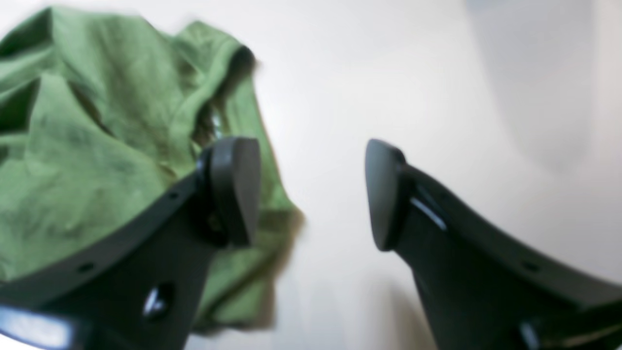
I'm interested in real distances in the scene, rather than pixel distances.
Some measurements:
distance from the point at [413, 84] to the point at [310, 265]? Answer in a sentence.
That's roughly 0.171 metres.
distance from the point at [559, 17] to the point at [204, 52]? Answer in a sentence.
That's roughly 0.323 metres.
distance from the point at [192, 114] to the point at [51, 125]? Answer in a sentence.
That's roughly 0.099 metres.
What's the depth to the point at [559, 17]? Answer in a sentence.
Its depth is about 0.239 metres.
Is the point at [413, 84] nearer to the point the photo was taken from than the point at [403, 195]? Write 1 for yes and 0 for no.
0
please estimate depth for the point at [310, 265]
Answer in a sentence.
It's roughly 0.196 metres from the lens.
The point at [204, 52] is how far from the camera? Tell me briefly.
Looks like 0.234 metres.
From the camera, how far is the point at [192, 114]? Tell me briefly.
Roughly 0.221 metres from the viewpoint.
